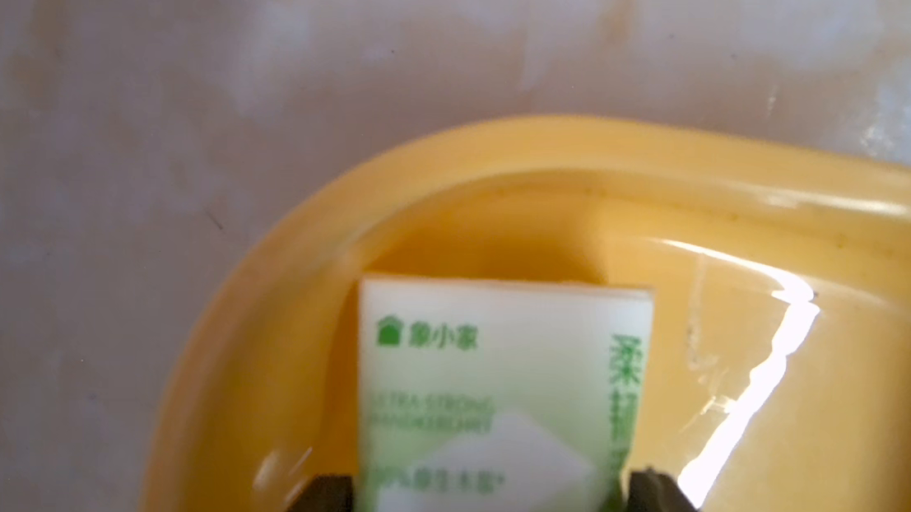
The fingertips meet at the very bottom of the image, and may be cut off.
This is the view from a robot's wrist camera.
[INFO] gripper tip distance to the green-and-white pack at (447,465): 2.2 centimeters.
